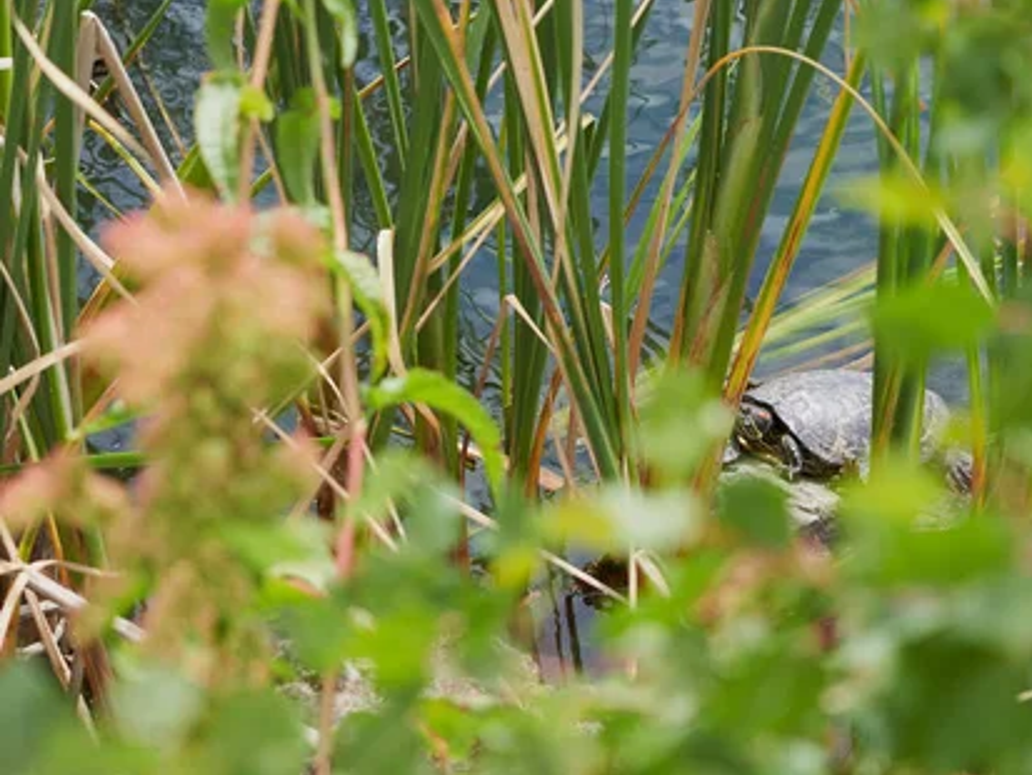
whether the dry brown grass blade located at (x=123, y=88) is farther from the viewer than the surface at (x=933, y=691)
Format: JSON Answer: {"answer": true}
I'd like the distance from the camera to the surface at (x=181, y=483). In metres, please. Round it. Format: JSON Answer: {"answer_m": 1.10}
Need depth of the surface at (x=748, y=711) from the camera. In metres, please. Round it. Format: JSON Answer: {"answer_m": 1.06}
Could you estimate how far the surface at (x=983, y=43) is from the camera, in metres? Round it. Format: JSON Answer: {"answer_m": 1.08}
